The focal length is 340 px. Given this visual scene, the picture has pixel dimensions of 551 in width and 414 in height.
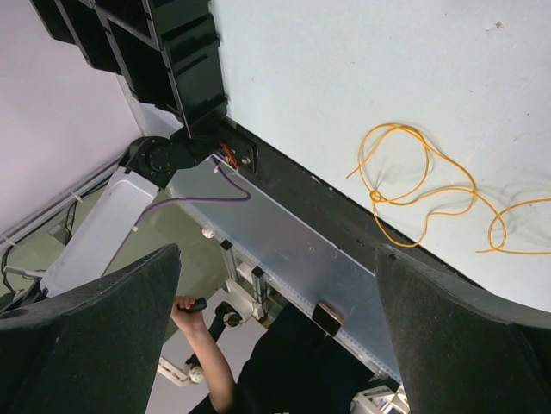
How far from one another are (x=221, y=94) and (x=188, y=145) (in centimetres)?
9.6

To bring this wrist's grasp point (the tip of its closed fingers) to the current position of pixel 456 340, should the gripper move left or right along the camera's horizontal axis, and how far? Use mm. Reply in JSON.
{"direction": "right", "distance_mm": 44}

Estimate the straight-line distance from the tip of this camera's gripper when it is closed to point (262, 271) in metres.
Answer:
0.791

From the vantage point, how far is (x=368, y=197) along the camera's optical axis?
0.409 meters

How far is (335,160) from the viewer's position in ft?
1.329

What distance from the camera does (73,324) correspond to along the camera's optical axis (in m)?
0.073

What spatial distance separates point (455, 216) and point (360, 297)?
1.048ft

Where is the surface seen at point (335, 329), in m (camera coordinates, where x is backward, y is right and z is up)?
(-0.801, 0.134, -0.286)

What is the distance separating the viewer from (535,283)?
12.59 inches

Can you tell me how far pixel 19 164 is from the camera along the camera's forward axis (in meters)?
0.666

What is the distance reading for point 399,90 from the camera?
28.3cm

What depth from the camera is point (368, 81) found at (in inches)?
11.74

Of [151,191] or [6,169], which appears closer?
[151,191]

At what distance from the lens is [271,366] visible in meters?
0.926

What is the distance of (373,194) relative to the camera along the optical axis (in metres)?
0.397

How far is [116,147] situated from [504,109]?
0.821 metres

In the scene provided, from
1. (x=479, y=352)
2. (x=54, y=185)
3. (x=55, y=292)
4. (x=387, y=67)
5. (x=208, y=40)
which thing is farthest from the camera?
(x=54, y=185)

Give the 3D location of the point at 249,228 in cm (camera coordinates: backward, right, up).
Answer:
(-77.5, -6.9, -4.6)

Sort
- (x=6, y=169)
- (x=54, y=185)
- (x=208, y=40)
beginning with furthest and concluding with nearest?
1. (x=54, y=185)
2. (x=6, y=169)
3. (x=208, y=40)

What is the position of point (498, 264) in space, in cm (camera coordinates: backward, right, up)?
(-33.6, 22.1, -5.6)

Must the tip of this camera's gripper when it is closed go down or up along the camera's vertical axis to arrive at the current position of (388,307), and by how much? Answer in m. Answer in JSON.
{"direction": "down", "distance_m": 0.022}

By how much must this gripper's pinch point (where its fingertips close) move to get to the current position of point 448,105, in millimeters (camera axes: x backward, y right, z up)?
(-113, 134, 98)

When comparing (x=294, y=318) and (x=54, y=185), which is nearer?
(x=54, y=185)

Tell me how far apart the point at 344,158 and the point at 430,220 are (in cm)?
11.6

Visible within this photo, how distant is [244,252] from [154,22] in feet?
2.220

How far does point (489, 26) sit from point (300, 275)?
1.973 ft
